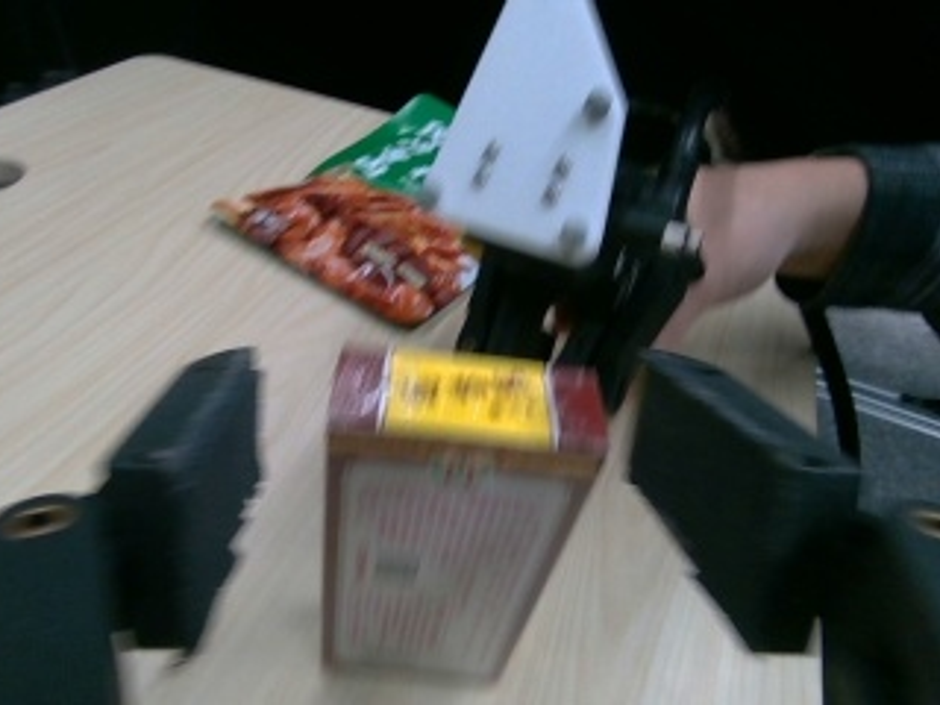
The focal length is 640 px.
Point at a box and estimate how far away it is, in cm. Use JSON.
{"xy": [465, 433], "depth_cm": 13.2}
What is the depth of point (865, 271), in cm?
26.0
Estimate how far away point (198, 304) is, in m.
0.342
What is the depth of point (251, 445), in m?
0.095
